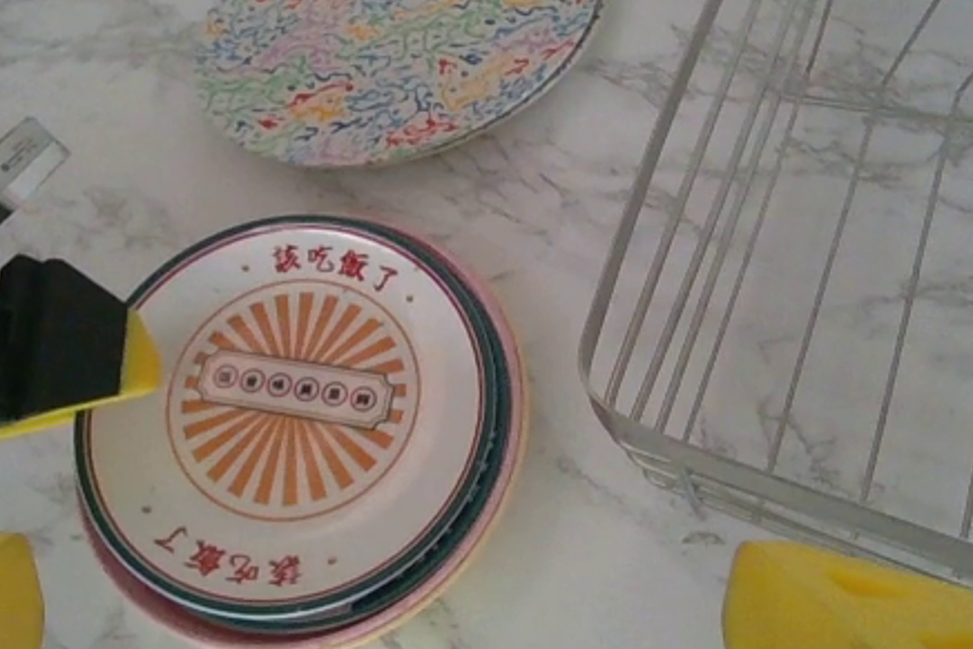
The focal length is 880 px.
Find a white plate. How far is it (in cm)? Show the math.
Position in the image: (300, 427)
Edge pixels: (203, 608), (373, 237)
Size in pixels = √((373 - 203)² + (608 - 237)²) = 408 px
True size ≈ 17.7 cm
Depth = focal length · true size / size in pixels = 880 · 17.7 / 408 = 38.2 cm
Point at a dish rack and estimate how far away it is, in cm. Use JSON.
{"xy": [869, 148], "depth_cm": 40.2}
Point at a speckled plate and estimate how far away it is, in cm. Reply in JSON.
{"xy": [411, 14], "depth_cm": 53.0}
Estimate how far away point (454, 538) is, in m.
0.33
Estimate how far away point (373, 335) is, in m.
0.40
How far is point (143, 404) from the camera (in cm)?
39.0
